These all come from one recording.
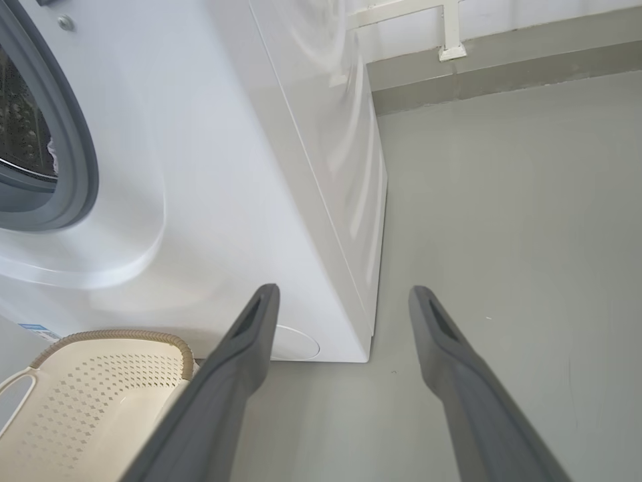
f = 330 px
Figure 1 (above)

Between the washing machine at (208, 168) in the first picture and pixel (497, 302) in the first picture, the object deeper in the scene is pixel (497, 302) in the first picture.
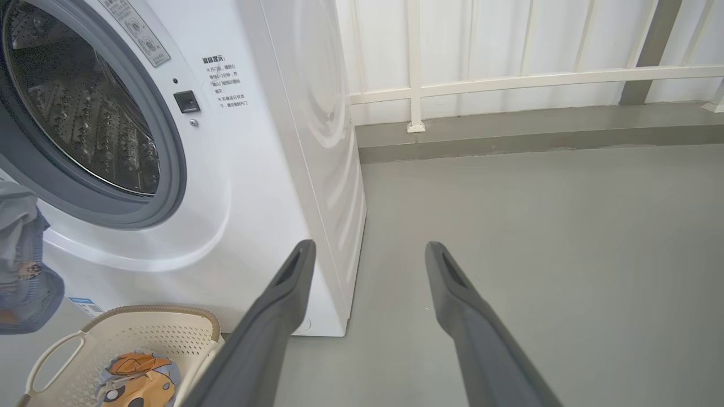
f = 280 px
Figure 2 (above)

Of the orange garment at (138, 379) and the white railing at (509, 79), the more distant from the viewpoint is the white railing.
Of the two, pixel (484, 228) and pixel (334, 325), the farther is pixel (484, 228).
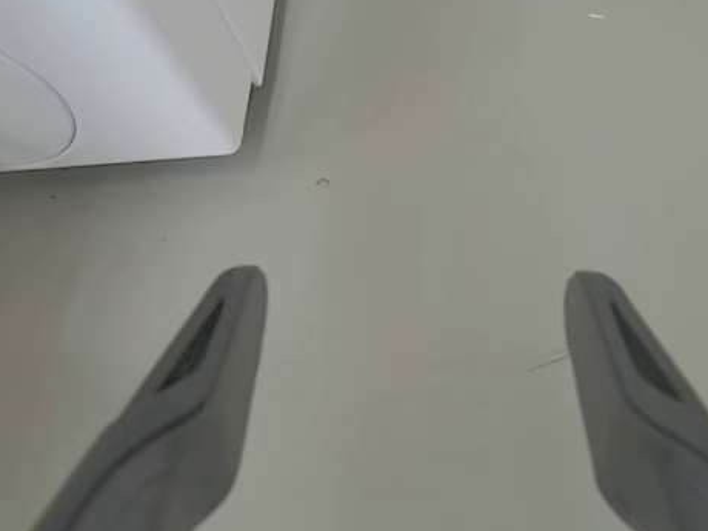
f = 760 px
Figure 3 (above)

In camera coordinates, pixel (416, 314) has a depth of 30 centimeters.
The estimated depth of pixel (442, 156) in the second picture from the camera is 99 centimeters.
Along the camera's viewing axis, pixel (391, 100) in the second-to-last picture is 106 centimeters out.
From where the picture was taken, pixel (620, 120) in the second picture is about 91 centimeters away.
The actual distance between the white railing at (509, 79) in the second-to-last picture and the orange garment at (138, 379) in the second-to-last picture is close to 123 centimeters.
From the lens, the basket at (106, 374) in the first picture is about 51 centimeters away.
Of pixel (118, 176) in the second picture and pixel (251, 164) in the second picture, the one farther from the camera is pixel (118, 176) in the second picture.
